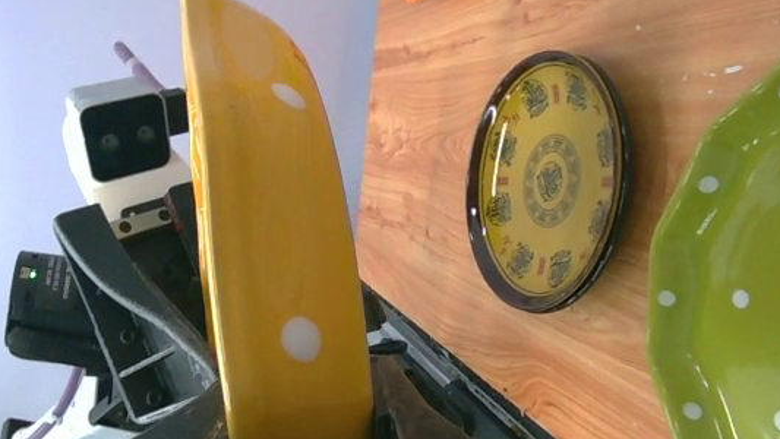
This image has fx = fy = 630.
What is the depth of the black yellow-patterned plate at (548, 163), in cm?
36.0
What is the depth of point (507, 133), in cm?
41.5
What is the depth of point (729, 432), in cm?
25.2
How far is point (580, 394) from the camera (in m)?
0.36
